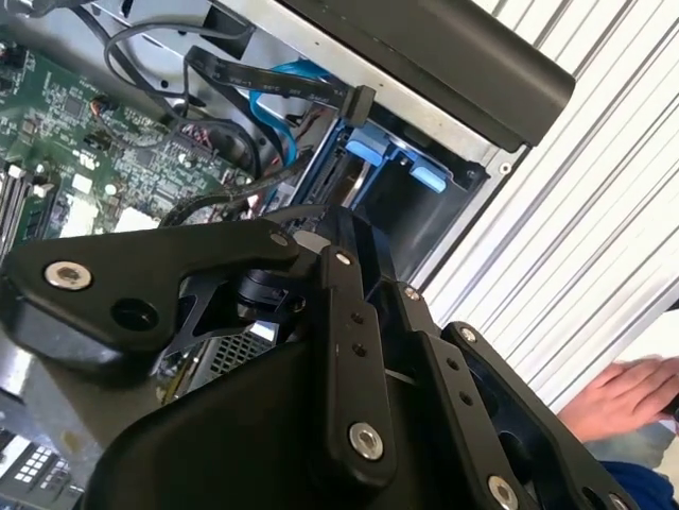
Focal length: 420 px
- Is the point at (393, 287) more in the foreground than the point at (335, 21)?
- Yes.
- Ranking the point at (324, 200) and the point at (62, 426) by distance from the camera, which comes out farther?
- The point at (324, 200).
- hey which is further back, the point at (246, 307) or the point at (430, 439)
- The point at (246, 307).
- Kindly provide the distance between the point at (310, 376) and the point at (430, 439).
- Roughly 26 mm.
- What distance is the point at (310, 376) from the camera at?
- Roughly 82 mm.
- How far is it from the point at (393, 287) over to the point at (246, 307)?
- Roughly 45 mm.
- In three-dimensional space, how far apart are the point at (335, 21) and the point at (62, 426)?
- Roughly 149 mm.
